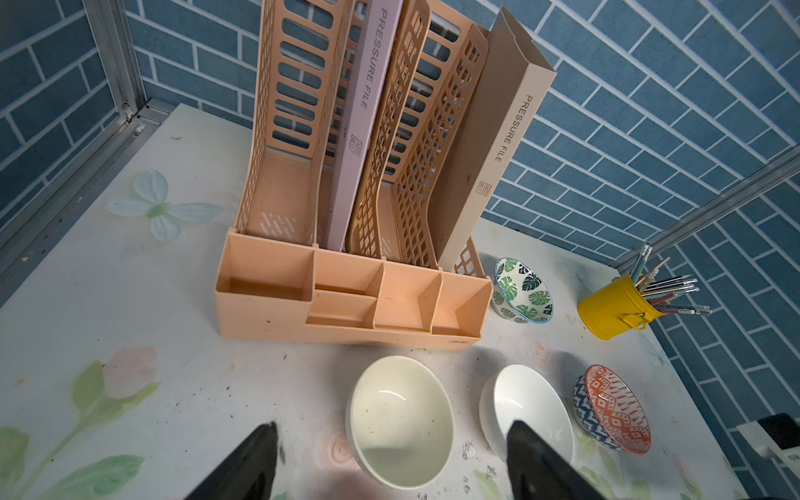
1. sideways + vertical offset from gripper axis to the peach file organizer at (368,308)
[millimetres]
left: 31 millimetres; down: 114 millimetres
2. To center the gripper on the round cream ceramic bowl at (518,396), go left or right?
right
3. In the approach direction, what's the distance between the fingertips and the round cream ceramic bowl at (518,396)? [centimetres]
19.6 centimetres
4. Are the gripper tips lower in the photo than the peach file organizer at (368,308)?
yes
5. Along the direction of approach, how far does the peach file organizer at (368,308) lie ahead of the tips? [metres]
0.220 metres
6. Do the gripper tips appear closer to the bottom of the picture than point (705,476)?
no
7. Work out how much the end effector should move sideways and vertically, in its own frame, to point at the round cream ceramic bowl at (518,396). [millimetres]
right: 167 millimetres; down: 231 millimetres
